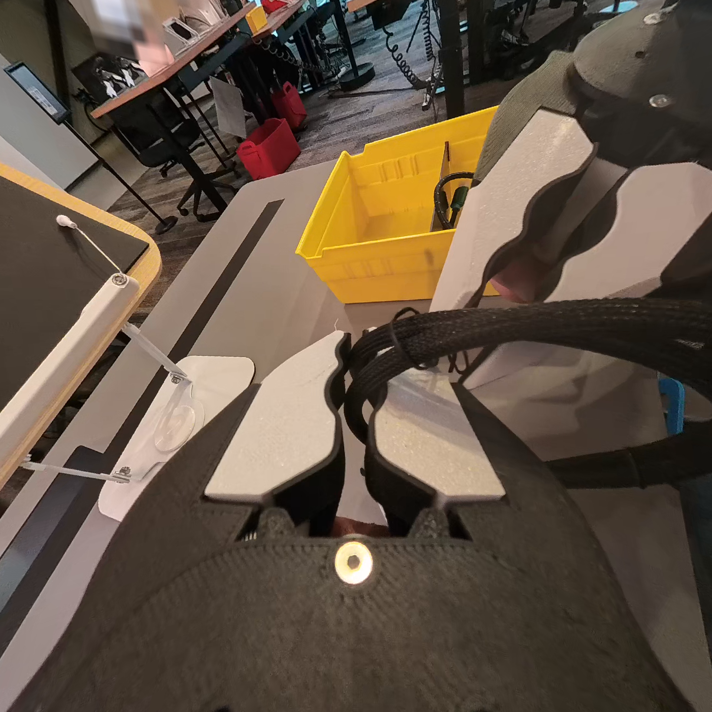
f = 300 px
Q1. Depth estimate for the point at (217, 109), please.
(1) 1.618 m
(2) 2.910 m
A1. (2)

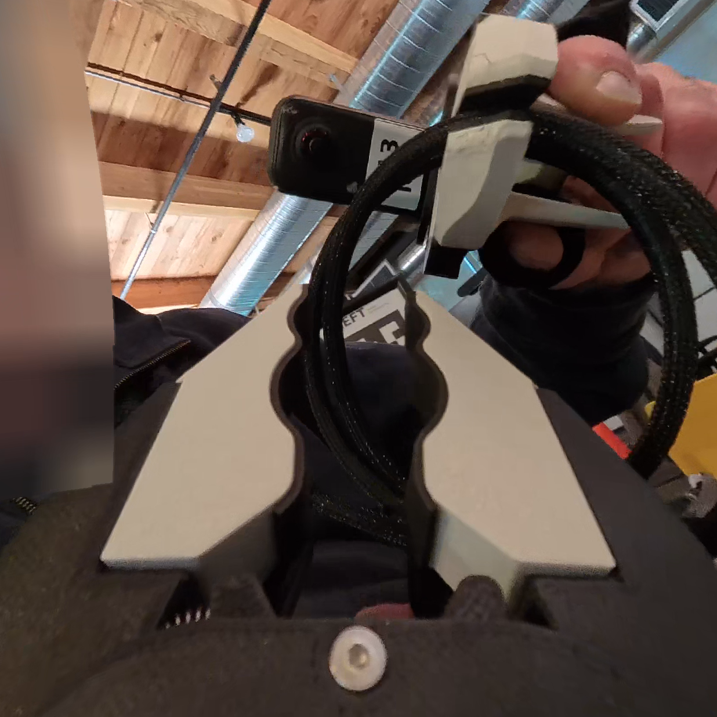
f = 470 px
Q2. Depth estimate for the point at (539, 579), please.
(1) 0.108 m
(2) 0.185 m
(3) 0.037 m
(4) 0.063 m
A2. (4)

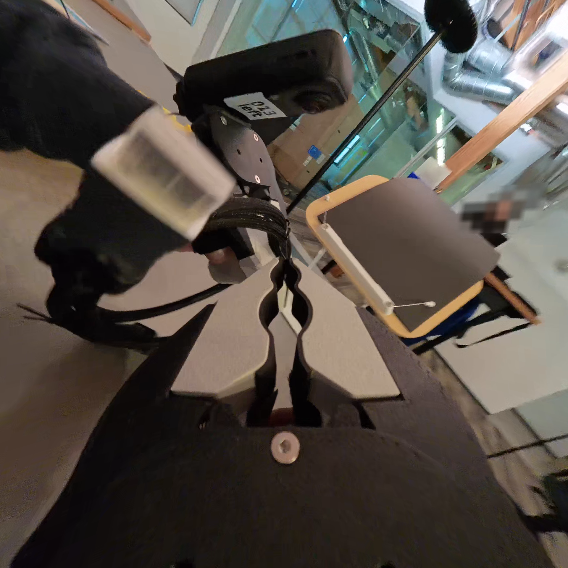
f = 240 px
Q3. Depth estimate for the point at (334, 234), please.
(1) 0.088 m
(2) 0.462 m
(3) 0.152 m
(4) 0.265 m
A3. (2)

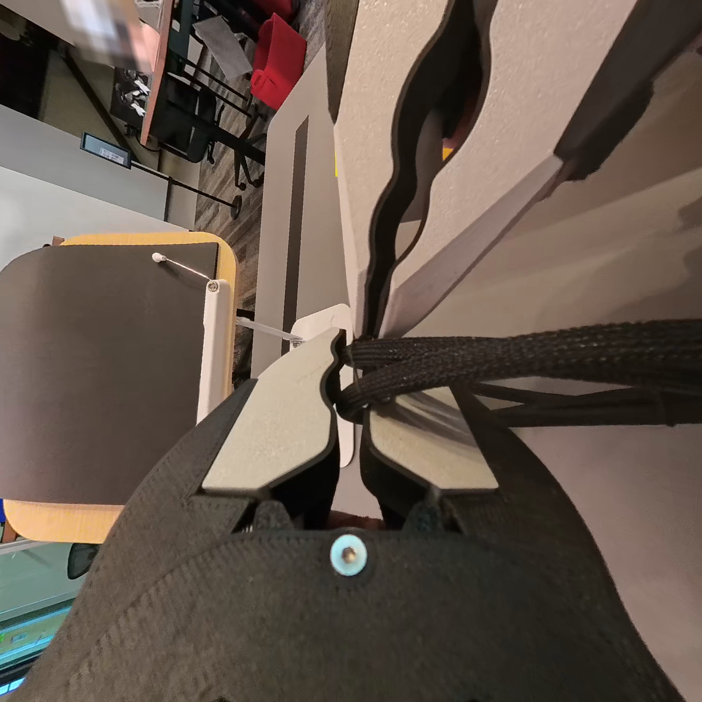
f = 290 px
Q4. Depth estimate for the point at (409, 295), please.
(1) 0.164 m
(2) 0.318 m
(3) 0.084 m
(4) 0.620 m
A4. (3)

